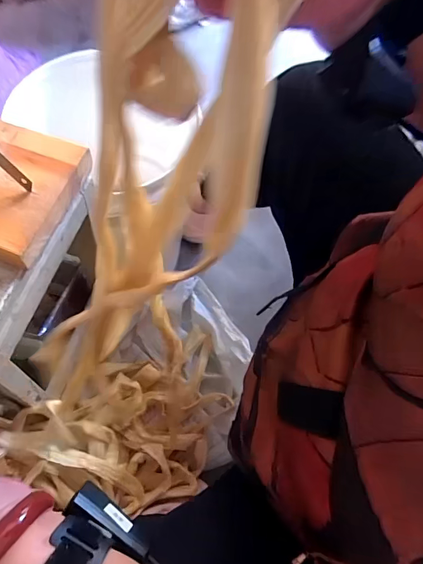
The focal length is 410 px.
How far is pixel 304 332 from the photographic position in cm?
34.2

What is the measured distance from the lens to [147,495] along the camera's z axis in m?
0.599

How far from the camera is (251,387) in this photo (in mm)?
416

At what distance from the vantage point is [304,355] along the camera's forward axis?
0.326 meters

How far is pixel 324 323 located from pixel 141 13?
0.231m

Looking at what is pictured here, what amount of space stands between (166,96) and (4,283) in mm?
248

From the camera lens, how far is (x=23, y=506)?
235 mm

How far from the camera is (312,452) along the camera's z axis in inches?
11.07

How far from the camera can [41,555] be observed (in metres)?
0.214

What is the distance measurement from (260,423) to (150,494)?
341mm

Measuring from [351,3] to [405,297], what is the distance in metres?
0.158

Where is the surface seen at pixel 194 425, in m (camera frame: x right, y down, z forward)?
(-0.035, 0.256, 0.702)

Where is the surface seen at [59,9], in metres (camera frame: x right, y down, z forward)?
(-0.478, -0.815, 1.298)

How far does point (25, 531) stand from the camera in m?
0.222

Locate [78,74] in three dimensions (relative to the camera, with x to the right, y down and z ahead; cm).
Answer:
(-22.6, -33.4, 69.3)

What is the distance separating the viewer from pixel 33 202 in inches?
15.15

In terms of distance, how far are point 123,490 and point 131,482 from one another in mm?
20

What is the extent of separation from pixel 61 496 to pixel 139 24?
1.916ft
